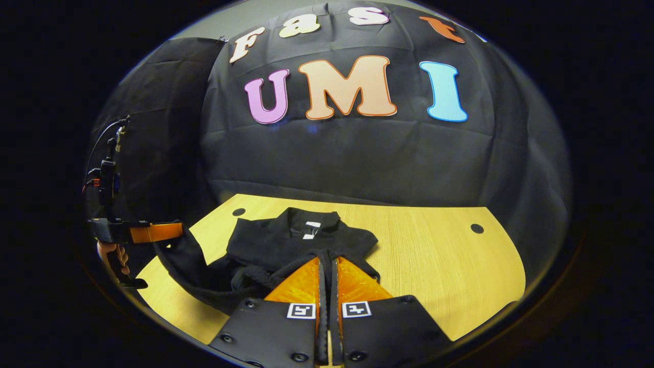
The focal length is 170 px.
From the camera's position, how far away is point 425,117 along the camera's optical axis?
45.4 centimetres

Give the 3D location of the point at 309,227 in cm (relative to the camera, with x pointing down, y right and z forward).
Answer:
(8.7, -3.8, 46.3)

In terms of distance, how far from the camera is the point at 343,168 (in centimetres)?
67.6

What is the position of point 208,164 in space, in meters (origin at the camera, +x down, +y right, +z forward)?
(-0.283, -0.797, 0.953)

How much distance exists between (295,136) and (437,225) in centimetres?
67.1

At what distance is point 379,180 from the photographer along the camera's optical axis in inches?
25.19

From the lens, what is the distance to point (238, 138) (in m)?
0.788

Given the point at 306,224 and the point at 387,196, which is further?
the point at 387,196

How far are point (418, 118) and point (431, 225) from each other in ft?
1.381

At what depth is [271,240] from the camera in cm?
40.5

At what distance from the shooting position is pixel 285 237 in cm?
41.4

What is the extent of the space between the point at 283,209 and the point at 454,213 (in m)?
0.625

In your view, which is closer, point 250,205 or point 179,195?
point 250,205

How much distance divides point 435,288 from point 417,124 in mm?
579

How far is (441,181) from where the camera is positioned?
0.533 metres

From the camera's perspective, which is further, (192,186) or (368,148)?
(192,186)

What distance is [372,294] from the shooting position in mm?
82

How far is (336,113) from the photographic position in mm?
571

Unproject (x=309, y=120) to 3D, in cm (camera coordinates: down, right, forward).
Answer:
(-37.2, -5.4, 62.3)

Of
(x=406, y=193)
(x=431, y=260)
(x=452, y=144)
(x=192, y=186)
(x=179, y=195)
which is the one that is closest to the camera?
(x=431, y=260)

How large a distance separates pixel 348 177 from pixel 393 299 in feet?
2.111

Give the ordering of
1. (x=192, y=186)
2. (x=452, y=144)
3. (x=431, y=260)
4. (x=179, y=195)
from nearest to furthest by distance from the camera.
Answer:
(x=431, y=260), (x=452, y=144), (x=179, y=195), (x=192, y=186)

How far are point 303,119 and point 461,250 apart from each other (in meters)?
0.767
